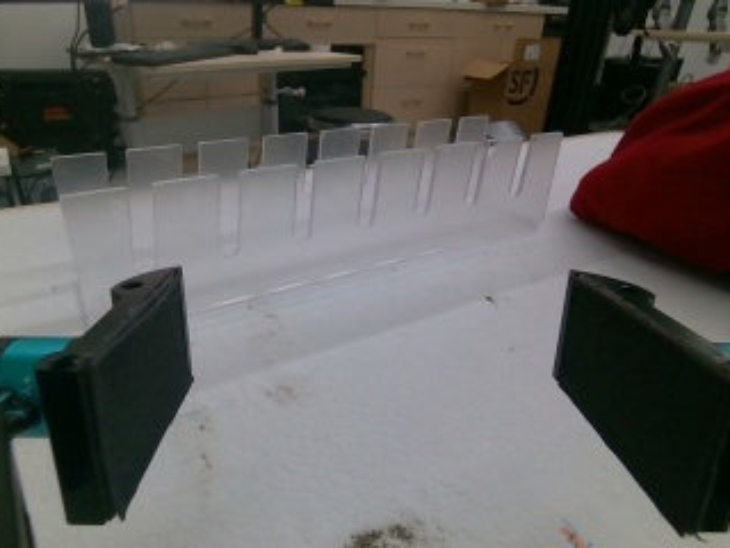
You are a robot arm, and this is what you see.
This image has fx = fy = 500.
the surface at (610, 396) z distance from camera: 8.9 cm
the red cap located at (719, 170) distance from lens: 29.8 cm
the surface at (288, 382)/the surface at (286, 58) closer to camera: the surface at (288, 382)
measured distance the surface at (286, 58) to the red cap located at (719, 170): 148.9 cm
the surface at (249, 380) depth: 20.3 cm
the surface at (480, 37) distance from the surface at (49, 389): 328.3 cm
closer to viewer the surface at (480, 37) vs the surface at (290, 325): the surface at (290, 325)
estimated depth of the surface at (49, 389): 6.1 cm
